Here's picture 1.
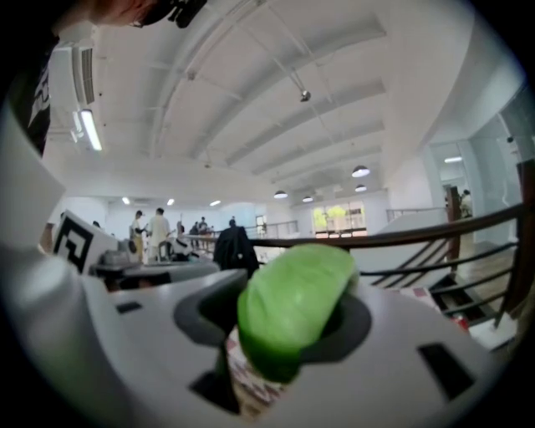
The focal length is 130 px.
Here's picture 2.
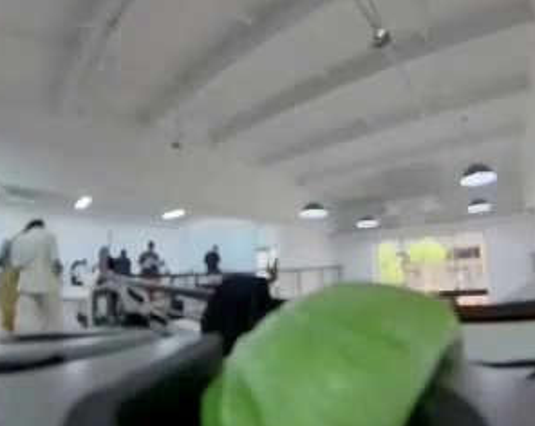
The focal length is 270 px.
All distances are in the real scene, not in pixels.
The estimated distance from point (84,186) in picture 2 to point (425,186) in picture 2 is 7.1 m.
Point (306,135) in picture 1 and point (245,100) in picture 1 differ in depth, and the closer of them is point (245,100) in picture 1.
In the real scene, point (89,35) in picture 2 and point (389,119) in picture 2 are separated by 4.4 m, point to point.
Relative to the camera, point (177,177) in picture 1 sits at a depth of 3.7 m.
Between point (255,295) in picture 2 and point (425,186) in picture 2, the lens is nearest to point (255,295) in picture 2.
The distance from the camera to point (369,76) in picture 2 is 3.3 m.
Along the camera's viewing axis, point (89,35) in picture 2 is 2.2 m out.
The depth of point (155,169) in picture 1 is 3.2 m.
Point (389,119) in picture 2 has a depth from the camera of 4.3 m.
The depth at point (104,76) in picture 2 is 3.0 m.
